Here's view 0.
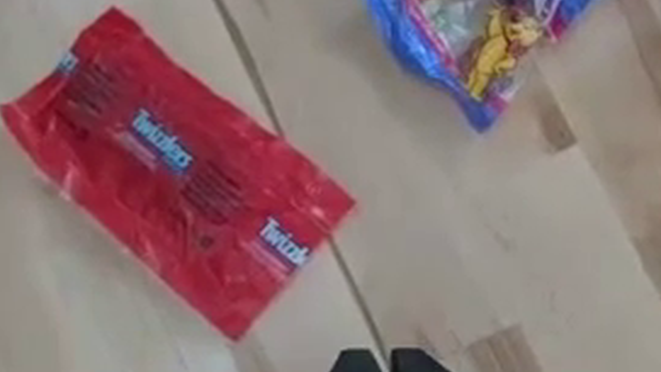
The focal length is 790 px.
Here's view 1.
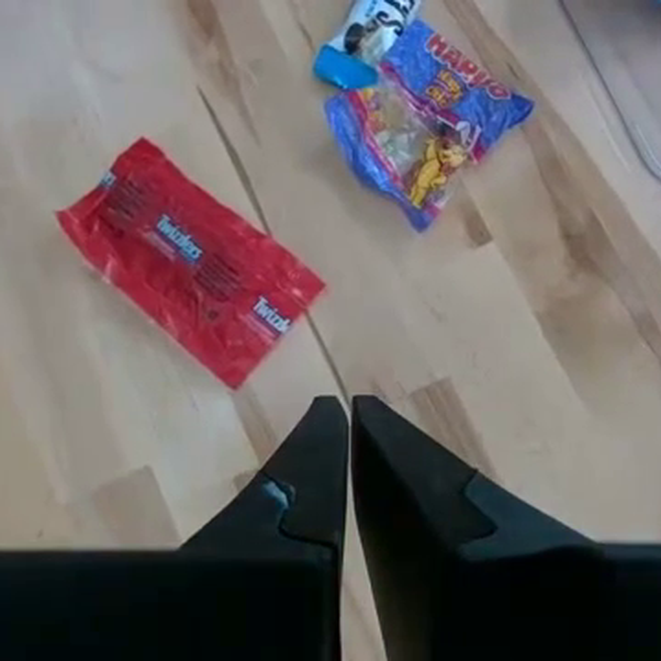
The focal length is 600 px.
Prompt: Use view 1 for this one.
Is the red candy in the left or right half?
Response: left

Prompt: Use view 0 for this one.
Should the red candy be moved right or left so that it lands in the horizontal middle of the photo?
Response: right

